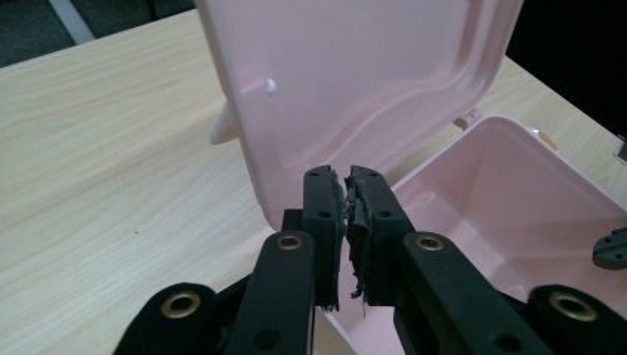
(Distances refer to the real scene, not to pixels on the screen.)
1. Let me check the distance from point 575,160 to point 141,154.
About 53.8 cm
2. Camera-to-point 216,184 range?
About 33.0 cm
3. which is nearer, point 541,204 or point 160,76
Point 541,204
